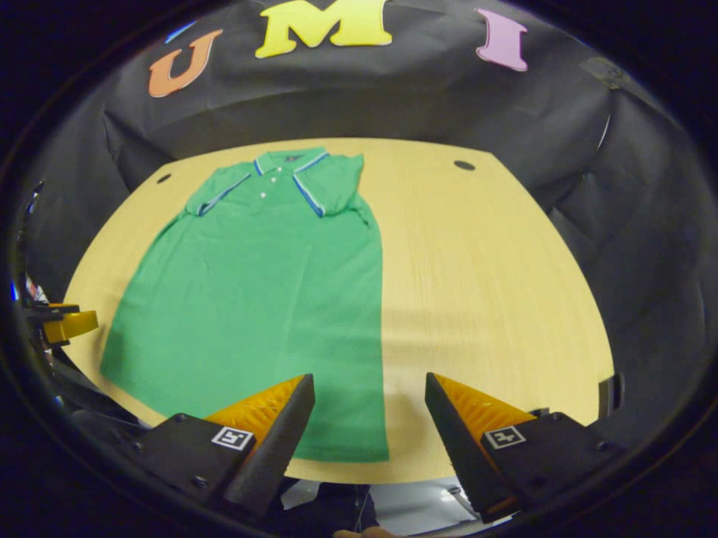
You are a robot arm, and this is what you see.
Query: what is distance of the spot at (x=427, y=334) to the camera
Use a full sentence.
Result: Seen from the camera, the spot at (x=427, y=334) lies at a depth of 22.2 cm.
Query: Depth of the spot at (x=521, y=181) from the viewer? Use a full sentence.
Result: The distance between the lens and the spot at (x=521, y=181) is 61.5 cm.
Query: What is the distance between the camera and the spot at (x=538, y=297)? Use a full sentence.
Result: In camera coordinates, the spot at (x=538, y=297) has a depth of 24.4 cm.
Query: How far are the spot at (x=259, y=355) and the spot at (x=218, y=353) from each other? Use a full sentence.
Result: As the crow flies, the spot at (x=259, y=355) to the spot at (x=218, y=353) is 4.8 cm.
